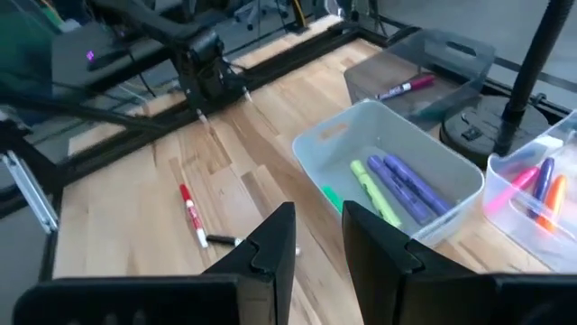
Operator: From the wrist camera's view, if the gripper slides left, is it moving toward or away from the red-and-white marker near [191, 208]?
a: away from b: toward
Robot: b
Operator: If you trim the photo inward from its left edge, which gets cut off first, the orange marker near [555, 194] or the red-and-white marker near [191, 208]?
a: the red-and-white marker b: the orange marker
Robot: a
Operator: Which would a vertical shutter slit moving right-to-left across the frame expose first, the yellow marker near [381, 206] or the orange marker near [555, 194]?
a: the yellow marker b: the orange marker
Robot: b
